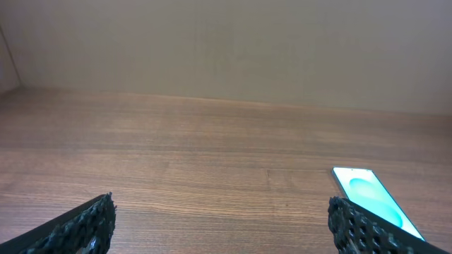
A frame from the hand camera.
Input: How far to the side of the end effector does the phone lie (cm)?
Output: 21.2 cm right
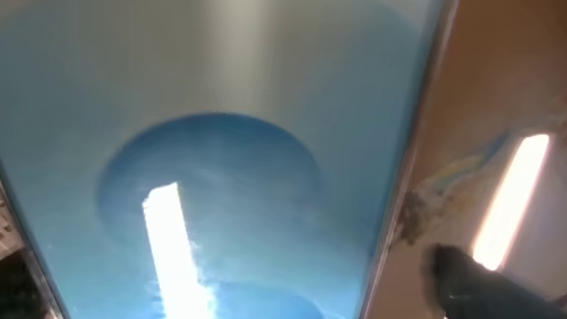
Input: How far to the side of the end effector does the phone lie (cm)?
Output: 0.9 cm left
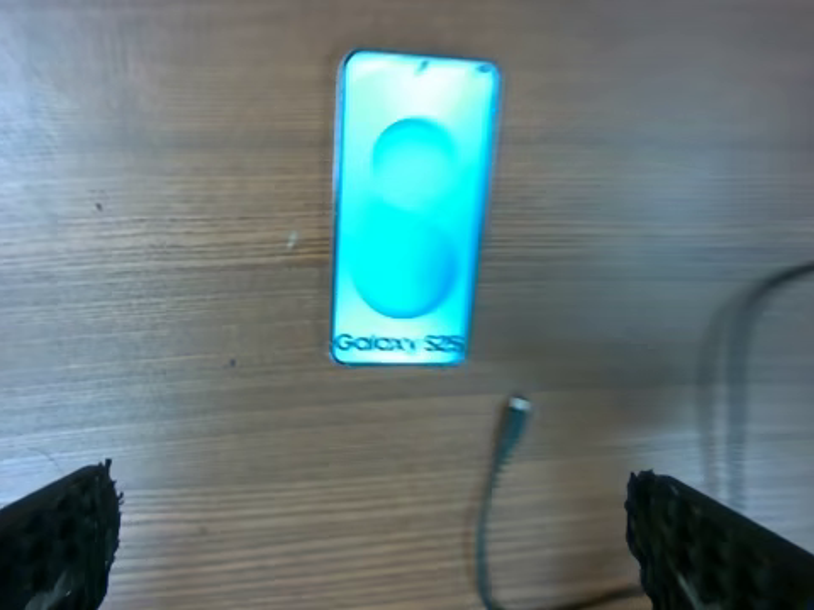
Input: How far to the side of the end effector does the phone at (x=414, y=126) lie (cm)?
Output: 1.4 cm right
